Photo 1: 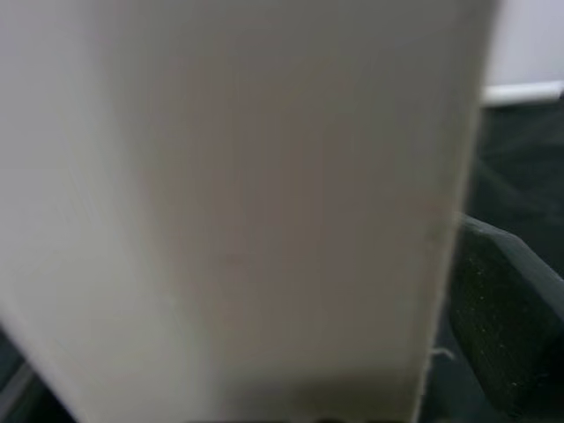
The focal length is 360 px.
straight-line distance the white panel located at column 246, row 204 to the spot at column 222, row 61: 1.8 centimetres.
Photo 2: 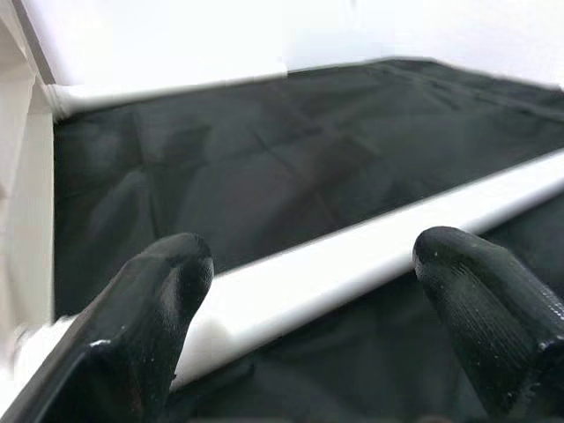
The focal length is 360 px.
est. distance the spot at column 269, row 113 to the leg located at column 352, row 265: 32.5 centimetres.
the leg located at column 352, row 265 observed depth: 17.7 centimetres.
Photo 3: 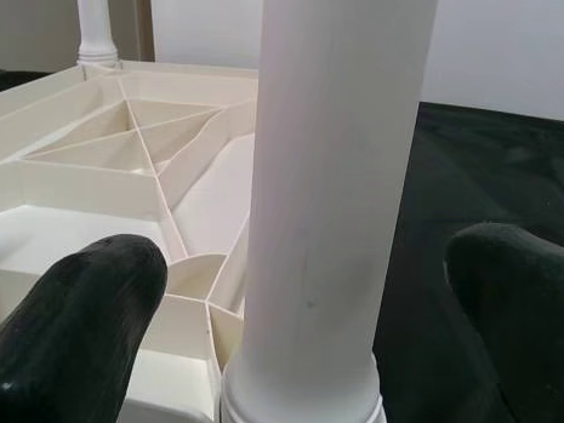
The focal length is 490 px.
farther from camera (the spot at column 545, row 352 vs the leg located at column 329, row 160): The leg located at column 329, row 160.
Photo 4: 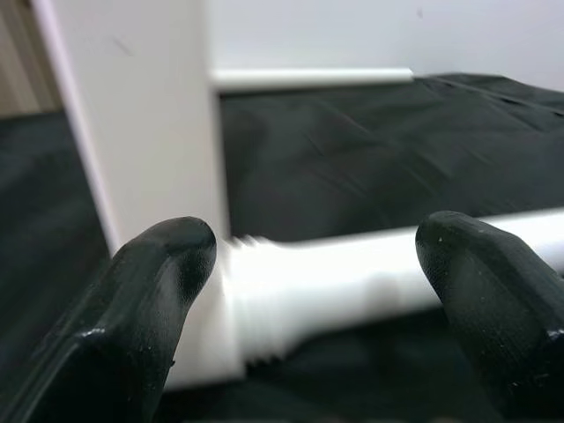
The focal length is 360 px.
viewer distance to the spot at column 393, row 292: 14.5 centimetres.
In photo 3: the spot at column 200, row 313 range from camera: 19.6 centimetres.
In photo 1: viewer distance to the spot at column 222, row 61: 4.2 centimetres.
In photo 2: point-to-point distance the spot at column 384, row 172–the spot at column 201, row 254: 24.6 centimetres.
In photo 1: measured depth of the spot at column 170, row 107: 4.4 centimetres.
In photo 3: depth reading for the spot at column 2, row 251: 29.2 centimetres.
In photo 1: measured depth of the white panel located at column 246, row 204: 5.0 centimetres.
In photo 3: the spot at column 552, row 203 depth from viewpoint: 37.9 centimetres.
